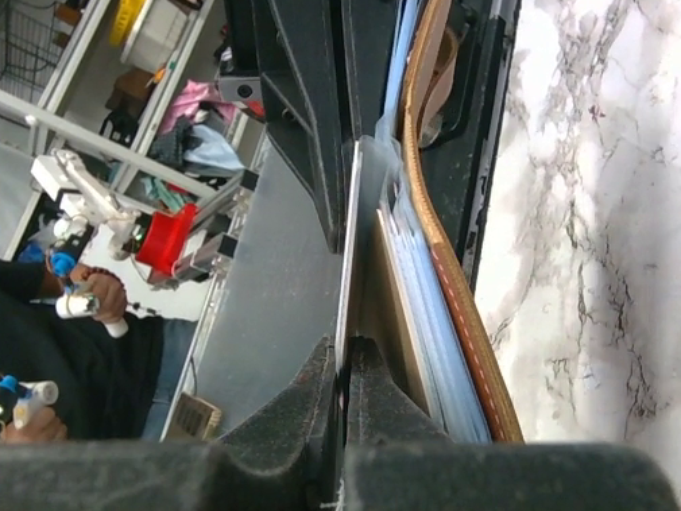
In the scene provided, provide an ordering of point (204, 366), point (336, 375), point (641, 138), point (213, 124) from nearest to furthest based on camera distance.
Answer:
point (336, 375), point (641, 138), point (204, 366), point (213, 124)

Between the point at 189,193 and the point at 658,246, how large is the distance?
2.027 meters

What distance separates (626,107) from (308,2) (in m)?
0.200

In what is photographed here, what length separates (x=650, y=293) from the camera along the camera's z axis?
22.5 centimetres

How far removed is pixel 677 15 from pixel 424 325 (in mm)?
261

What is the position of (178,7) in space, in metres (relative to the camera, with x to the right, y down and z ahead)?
(-0.647, -0.995, 2.205)

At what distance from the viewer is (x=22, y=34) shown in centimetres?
209.9

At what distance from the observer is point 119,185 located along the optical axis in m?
2.195

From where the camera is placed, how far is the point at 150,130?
2.061 m

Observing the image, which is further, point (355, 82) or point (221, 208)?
point (221, 208)

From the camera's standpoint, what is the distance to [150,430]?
1.049 meters

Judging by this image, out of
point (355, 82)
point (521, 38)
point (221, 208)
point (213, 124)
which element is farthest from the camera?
point (213, 124)

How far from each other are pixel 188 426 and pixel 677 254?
591mm

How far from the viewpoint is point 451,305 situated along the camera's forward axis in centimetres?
12.2

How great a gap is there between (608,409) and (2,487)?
0.784ft

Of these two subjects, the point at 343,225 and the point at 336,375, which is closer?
the point at 336,375

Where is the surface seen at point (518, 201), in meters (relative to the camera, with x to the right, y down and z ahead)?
(0.110, -0.033, 0.324)

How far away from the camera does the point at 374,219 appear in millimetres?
139

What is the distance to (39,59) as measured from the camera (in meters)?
2.104

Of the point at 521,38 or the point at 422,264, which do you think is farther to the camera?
the point at 521,38

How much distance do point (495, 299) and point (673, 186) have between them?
112 mm

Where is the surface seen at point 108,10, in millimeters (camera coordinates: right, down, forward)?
(-883, -935, 2107)

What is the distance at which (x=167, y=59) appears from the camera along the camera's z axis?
7.172ft
